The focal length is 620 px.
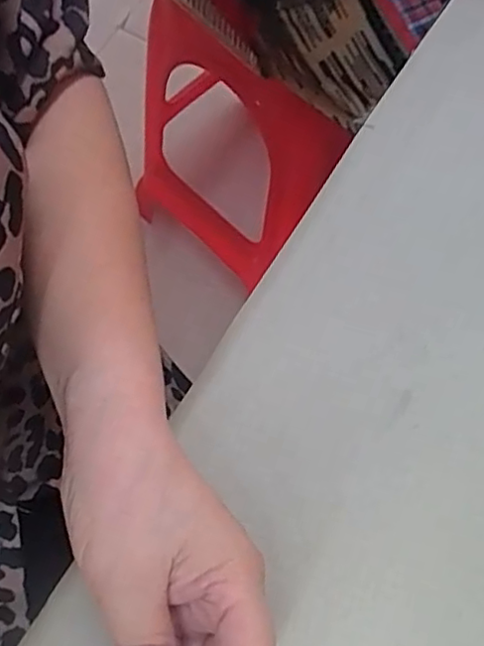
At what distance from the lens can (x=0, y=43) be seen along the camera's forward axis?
0.260m

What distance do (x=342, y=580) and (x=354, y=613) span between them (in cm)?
1.5

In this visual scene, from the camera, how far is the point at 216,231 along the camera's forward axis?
40.54 inches

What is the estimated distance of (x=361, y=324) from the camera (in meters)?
0.299

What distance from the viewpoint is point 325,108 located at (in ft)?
2.060

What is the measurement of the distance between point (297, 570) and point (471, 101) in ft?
0.832

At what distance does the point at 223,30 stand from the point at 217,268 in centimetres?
45.0

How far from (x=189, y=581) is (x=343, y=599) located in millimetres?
85

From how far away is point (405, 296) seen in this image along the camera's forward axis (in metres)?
0.307

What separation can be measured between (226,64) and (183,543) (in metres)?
0.711

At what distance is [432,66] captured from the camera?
0.348m

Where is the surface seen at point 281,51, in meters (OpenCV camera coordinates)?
(0.035, -0.246, 0.630)

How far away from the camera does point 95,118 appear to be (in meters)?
0.318

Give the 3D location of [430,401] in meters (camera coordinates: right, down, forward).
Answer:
(0.087, 0.038, 0.289)

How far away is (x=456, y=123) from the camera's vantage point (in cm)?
34.0

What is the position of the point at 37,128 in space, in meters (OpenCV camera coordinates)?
(-0.093, -0.085, 0.294)

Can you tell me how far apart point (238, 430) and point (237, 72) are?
617mm

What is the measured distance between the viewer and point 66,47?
29.6cm
